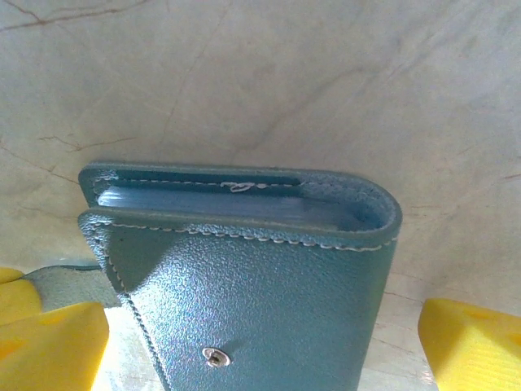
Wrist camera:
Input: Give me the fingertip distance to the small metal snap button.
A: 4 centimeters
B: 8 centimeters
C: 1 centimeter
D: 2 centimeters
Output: D
